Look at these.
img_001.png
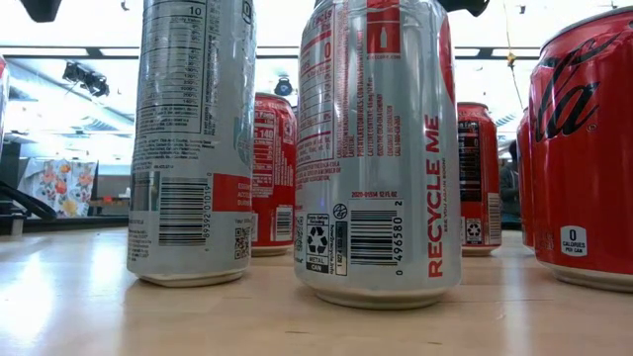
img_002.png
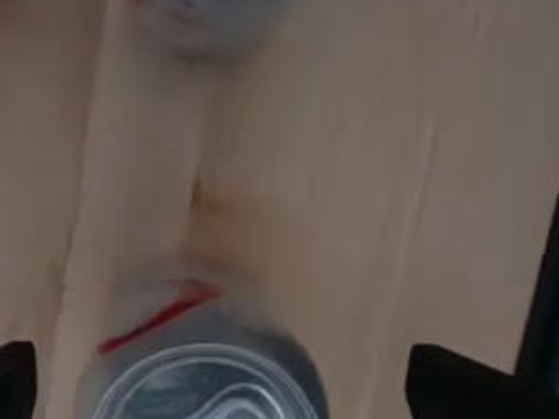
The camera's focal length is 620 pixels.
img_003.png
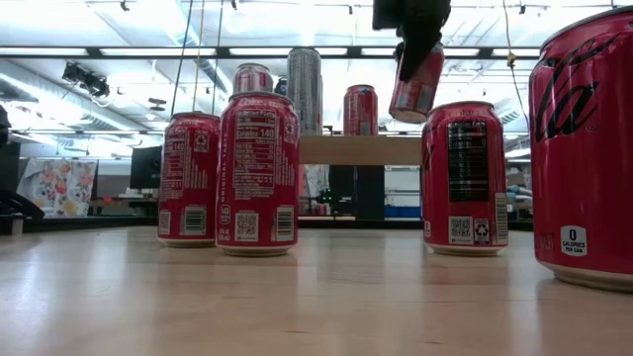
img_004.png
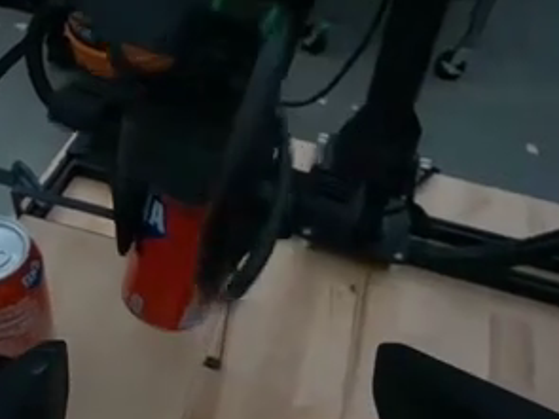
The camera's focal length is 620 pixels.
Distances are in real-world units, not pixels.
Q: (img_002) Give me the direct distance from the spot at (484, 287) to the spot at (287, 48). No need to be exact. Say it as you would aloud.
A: thirteen centimetres
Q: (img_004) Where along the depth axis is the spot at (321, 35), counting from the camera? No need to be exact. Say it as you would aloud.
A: two hundred ninety-four centimetres
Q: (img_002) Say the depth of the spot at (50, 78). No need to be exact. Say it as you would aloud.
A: twenty-four centimetres
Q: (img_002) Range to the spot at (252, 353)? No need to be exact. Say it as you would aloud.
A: fourteen centimetres
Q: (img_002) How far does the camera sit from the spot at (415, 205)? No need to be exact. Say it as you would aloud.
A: twenty-seven centimetres
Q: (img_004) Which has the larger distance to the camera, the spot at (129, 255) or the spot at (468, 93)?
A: the spot at (468, 93)
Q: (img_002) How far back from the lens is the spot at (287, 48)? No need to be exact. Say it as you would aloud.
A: twenty-five centimetres
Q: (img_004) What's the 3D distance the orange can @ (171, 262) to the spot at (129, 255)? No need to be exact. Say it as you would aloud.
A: four centimetres
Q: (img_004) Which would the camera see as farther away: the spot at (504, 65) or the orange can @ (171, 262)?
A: the spot at (504, 65)
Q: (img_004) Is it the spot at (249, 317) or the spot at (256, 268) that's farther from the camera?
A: the spot at (249, 317)
